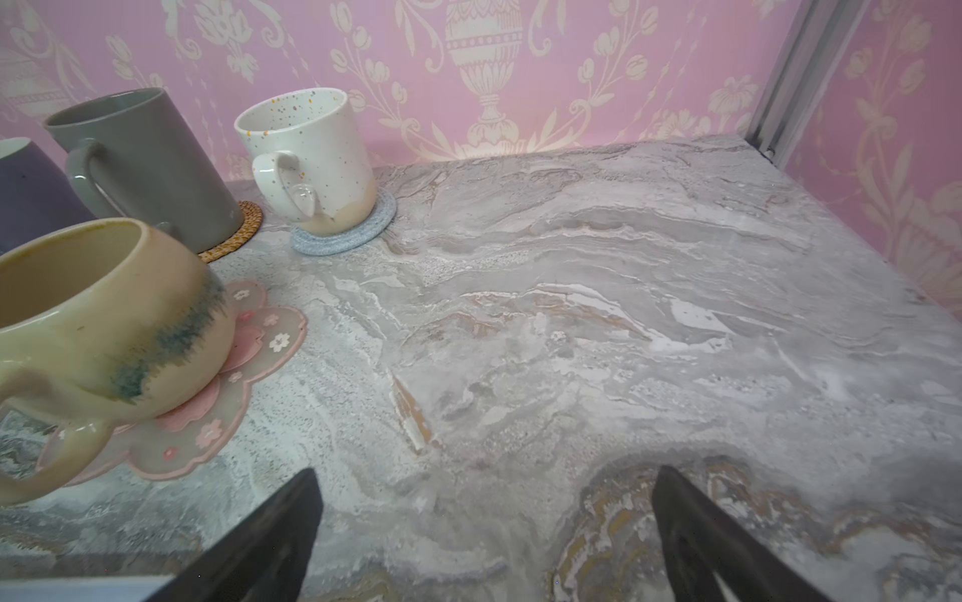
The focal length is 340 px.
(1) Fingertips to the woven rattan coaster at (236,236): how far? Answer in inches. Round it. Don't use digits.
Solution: fourteen inches
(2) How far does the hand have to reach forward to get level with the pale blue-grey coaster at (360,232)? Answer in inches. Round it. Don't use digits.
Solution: ten inches
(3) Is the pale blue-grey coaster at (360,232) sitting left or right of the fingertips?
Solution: left
